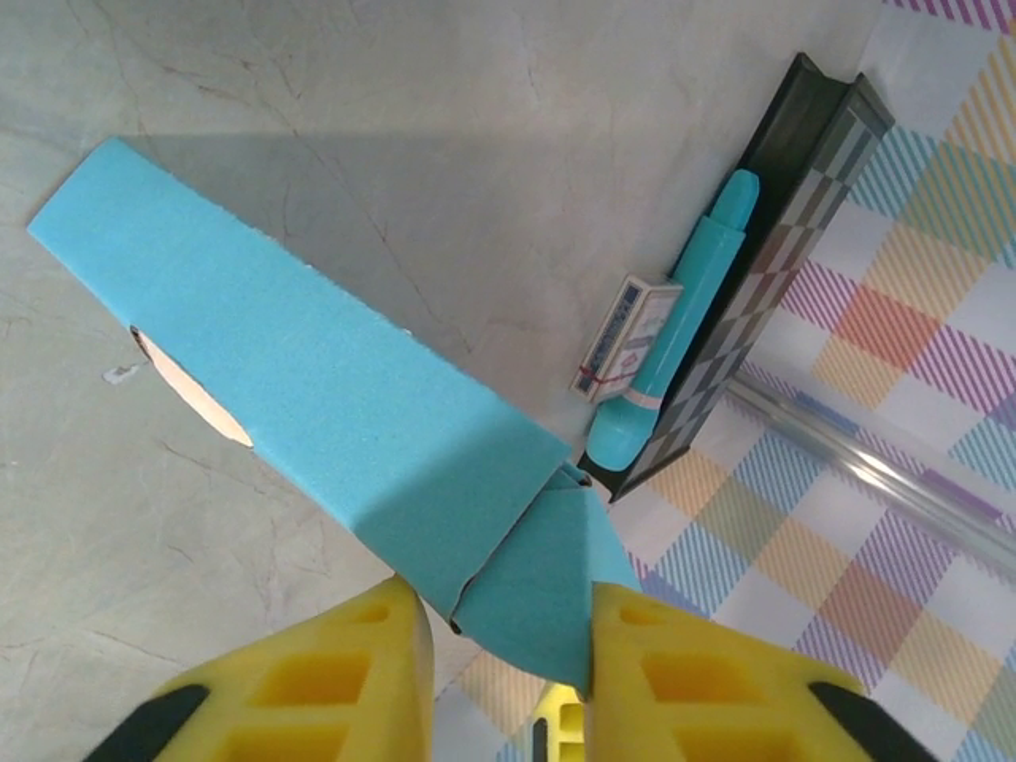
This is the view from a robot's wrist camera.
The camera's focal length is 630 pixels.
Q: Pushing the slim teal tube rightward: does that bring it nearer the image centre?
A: No.
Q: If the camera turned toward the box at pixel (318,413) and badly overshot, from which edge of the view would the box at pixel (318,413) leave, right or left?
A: Right.
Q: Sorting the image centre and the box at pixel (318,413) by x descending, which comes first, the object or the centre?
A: The centre.
